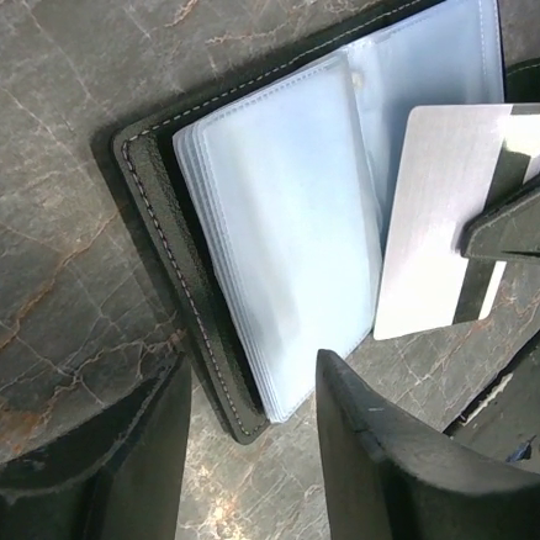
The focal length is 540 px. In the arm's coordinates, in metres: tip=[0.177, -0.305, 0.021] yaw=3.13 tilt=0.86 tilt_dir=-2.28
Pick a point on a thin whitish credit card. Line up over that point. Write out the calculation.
Thin whitish credit card: at (476, 144)
Where the gripper would land: (241, 359)
Offset right in the picture: about 0.082 m
Offset up in the picture: about 0.059 m
Picture right, in the arm's axes = (cos(yaw), sin(yaw)) = (cos(3.13), sin(3.13)) = (-1.000, 0.012)
Picture up, in the arm's axes = (-sin(yaw), cos(yaw)) = (-0.012, -1.000)
Move = offset right * picture right + offset up * picture up = 0.082 * (-1.000, 0.012) + 0.059 * (-0.012, -1.000) = (-0.083, -0.058) m
Goal = tip + move = (0.177, -0.305) + (-0.083, -0.058) = (0.094, -0.363) m
Distance to move = sqrt((-0.083)^2 + (-0.058)^2) = 0.101 m
Already lined up (within 0.02 m)? 0.101 >= 0.02, so no
